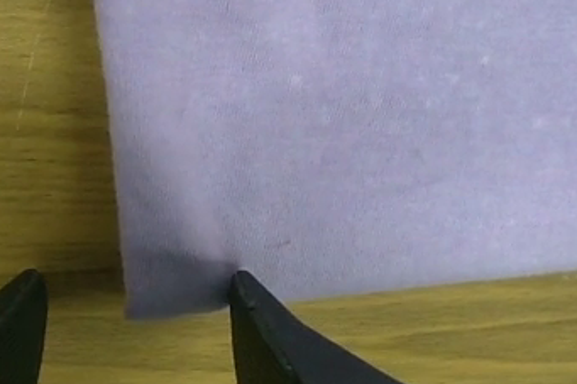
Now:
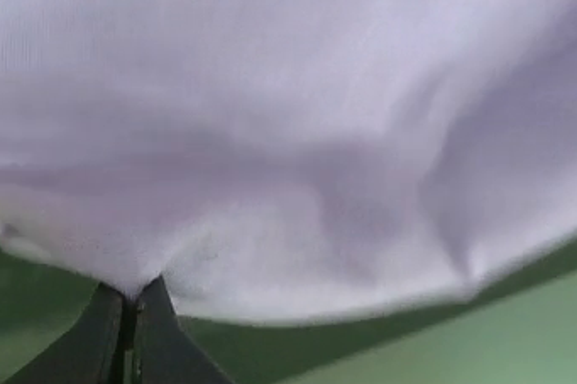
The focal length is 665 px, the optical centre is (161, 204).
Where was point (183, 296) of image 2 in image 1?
moved
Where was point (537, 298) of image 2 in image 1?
out of view
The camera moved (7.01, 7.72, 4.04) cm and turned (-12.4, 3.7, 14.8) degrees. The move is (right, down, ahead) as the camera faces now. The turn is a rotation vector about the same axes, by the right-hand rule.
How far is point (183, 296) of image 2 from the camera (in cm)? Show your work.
Match in image 1: it moved, so can't triangulate
Estimated depth ≈ 14.9 cm
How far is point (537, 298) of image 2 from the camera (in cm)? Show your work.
Match in image 1: out of view, so can't triangulate
Estimated depth ≈ 35.5 cm
